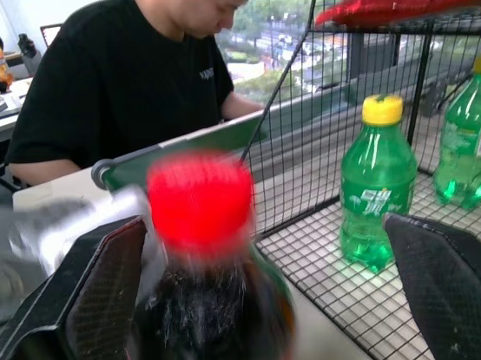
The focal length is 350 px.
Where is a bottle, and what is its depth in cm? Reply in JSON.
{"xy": [379, 165], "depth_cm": 26.1}
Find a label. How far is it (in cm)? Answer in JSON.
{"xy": [362, 199], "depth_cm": 27.4}
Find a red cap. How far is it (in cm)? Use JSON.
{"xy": [199, 190], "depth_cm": 9.2}
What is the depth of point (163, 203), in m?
0.091
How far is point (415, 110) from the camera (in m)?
0.428
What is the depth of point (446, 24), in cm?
20.7
